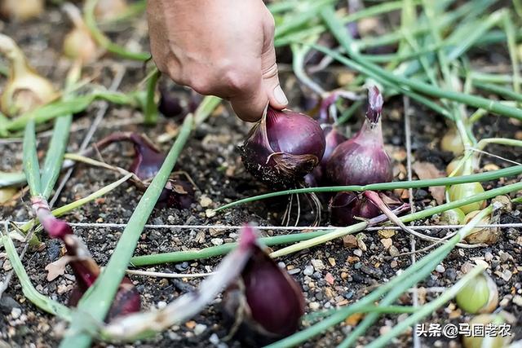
Give me the range from the camera to the green stalk located at x=69, y=107. A rough figure will do. Use a full sentence. -> The camera depth at the green stalk located at x=69, y=107 is 82 cm.
How much distance separates the camera from the red onion located at x=263, y=301? A rough figure will do. Use a full sentence. -> Relative to the camera, the red onion located at x=263, y=301 sits at a depth of 58 cm.
Compute the depth of the point at x=330, y=257 in camera coordinates. A rough figure will do. Use a full sentence. -> In this image, the depth of the point at x=330, y=257 is roughly 67 cm.
delta depth the point at x=318, y=59 vs the point at x=409, y=173? A rough figure will do. Use a full sentence. -> Behind the point at x=409, y=173, at a greater camera distance, sits the point at x=318, y=59, by 16 cm.
Depth estimate for the point at x=420, y=41, please. A rough figure will do. Use a full sentence. -> The point at x=420, y=41 has a depth from the camera of 89 cm.
